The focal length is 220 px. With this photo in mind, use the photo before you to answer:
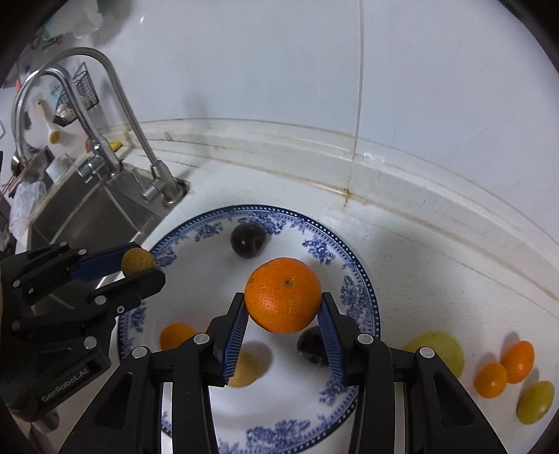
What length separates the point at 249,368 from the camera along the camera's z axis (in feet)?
0.386

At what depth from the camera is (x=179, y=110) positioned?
0.261 meters

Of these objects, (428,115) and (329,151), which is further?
(329,151)

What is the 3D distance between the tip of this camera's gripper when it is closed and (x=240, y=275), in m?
0.059

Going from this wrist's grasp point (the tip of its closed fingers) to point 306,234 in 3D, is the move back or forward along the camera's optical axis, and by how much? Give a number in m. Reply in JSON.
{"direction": "forward", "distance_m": 0.054}

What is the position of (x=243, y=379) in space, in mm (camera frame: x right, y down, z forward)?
(-24, 88, 114)

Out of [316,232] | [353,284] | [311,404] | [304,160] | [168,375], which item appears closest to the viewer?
[168,375]

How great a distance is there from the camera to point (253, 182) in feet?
0.818

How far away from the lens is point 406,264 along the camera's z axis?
16.8 centimetres

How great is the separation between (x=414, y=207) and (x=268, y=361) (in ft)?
0.627

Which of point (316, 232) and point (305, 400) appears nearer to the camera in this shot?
point (305, 400)

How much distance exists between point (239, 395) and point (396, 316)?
0.431ft

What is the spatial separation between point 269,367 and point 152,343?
0.331ft

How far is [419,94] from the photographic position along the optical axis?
0.113 metres

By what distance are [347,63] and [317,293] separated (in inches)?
6.83

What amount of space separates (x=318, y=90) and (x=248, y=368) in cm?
22.6

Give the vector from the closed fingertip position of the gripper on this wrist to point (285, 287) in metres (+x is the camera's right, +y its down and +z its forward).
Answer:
(0.001, -0.014, -0.029)

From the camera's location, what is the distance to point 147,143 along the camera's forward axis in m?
0.203

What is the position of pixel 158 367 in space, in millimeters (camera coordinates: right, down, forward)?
(-47, 48, 60)

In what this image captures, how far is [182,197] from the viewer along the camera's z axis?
0.257 m

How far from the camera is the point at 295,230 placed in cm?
18.8

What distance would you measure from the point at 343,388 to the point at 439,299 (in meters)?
0.111

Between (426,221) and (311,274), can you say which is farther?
(426,221)

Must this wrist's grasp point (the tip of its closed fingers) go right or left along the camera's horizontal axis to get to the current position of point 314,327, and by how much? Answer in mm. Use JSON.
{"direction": "right", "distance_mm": 20}

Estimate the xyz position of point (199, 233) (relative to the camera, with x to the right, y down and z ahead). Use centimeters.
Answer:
(-8.0, -0.7, 19.8)

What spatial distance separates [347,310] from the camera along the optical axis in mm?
144

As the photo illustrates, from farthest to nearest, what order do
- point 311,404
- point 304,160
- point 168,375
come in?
1. point 304,160
2. point 311,404
3. point 168,375
